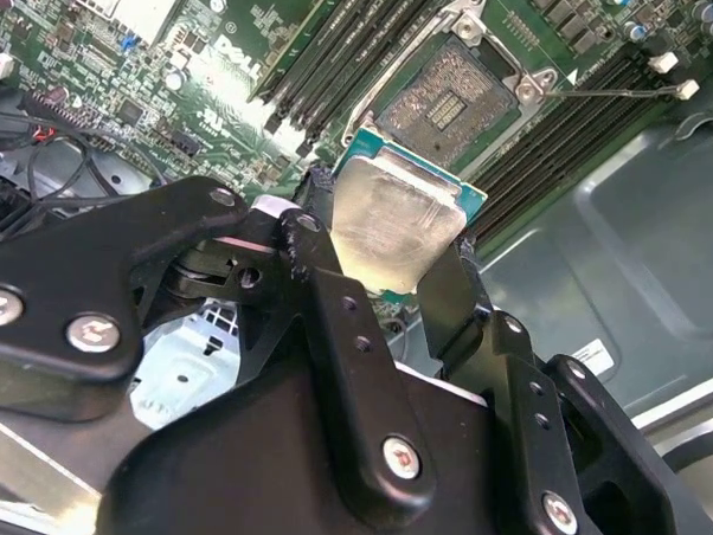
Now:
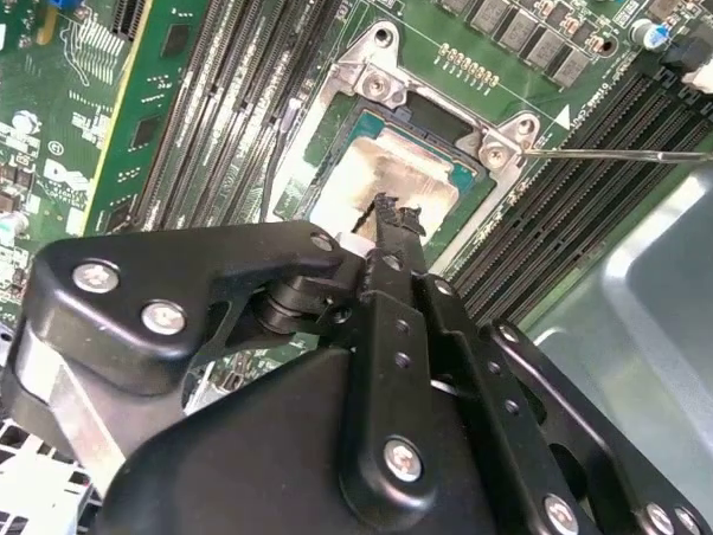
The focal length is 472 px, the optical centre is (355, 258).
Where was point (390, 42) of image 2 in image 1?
[479, 2]
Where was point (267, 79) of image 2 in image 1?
[395, 10]
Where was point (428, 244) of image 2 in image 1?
[465, 150]
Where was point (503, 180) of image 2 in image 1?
[526, 112]
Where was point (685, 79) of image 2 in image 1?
[649, 62]
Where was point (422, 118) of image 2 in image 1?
[485, 58]
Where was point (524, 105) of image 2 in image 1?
[550, 63]
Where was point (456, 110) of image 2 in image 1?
[508, 57]
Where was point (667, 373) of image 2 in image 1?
[609, 244]
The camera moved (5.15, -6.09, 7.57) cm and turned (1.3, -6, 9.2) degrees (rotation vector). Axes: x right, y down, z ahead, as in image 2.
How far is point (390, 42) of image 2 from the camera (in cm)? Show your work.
In image 1: (479, 2)
Lens distortion: small
Corrected for the turn = (479, 2) rotated by (-1.3, 6, -9.2) degrees = (488, -12)
Shift in x = 488 - 390 = 98 px
Pixels from centre = 488 - 355 = 133 px
Depth = (focal length · move right - pixels from centre · move ahead) / shift = (472 · 5.15 - 133 · 7.57) / 98 = (2430.8 - 1006.81) / 98 = 1423.99 / 98 = 14.5 cm
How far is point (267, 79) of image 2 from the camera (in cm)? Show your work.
In image 1: (395, 10)
Lens distortion: small
Corrected for the turn = (395, 10) rotated by (-1.3, 6, -9.2) degrees = (405, 14)
Shift in x = 405 - 267 = 138 px
Pixels from centre = 405 - 355 = 50 px
Depth = (focal length · move right - pixels from centre · move ahead) / shift = (472 · 5.15 - 50 · 7.57) / 138 = (2430.8 - 378.5) / 138 = 2052.3 / 138 = 14.9 cm
